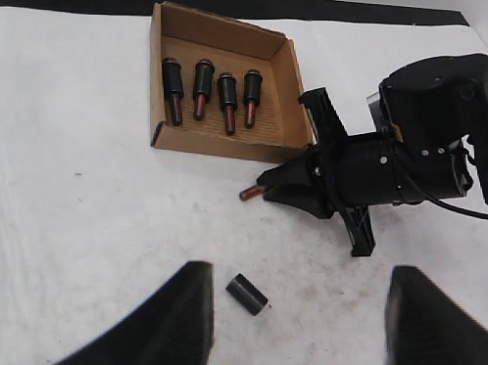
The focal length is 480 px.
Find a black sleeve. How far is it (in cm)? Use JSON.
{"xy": [247, 295], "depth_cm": 39.6}
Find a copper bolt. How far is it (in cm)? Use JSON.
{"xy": [249, 193], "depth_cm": 45.9}
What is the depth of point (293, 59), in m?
0.540
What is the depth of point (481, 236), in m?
0.589
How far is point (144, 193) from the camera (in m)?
0.419
